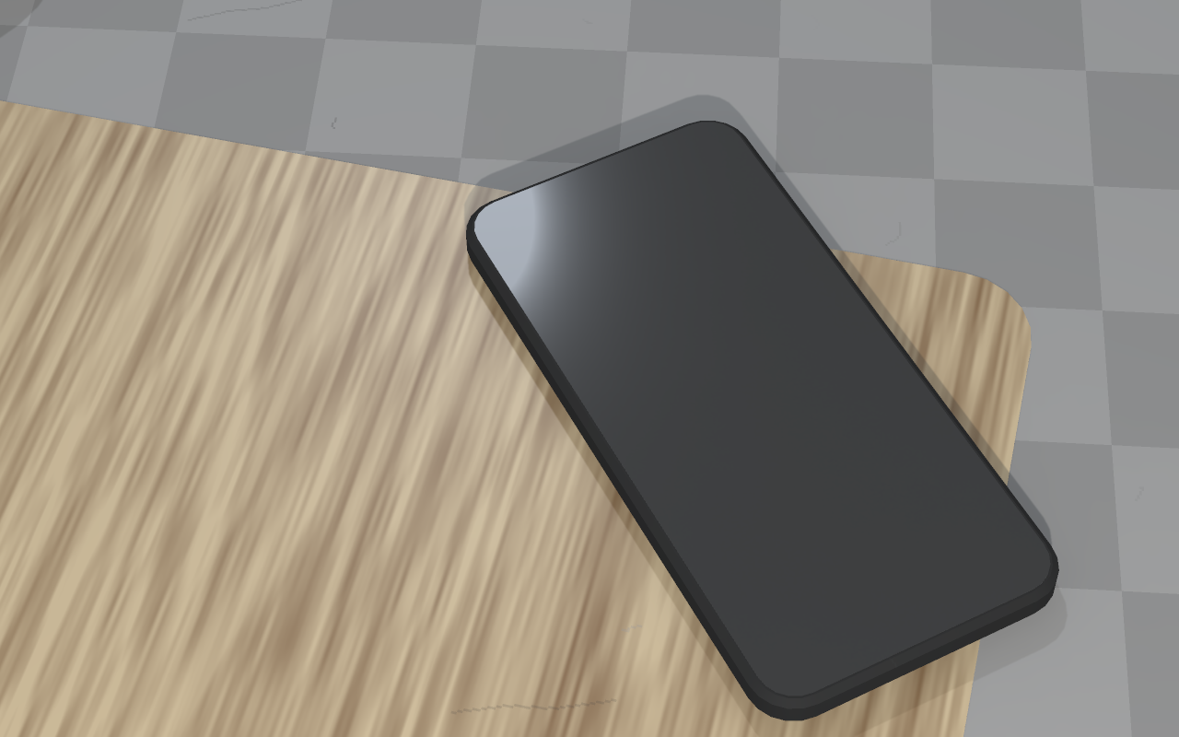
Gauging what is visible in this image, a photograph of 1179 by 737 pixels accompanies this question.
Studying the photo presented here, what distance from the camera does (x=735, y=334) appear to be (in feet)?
1.840

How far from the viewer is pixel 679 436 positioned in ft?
1.786

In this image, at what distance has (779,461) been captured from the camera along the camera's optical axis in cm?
54.0

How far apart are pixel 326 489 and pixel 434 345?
0.045m

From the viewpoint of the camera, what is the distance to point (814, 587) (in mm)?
521

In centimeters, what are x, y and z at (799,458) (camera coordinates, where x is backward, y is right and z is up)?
(-54.1, 4.5, -1.9)

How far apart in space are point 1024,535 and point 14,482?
0.216 metres

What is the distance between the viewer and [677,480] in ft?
1.764

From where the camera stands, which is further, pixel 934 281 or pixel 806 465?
pixel 934 281

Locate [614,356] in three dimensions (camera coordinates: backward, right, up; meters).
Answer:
(-0.558, 0.006, 0.003)

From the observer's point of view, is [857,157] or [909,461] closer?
[909,461]

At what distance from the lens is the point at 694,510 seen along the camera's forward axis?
0.533 m

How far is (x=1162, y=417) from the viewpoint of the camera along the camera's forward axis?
0.557 m

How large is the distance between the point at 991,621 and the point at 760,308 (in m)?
0.092

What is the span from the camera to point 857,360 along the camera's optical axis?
556mm

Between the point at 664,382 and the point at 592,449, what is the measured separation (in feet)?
0.071
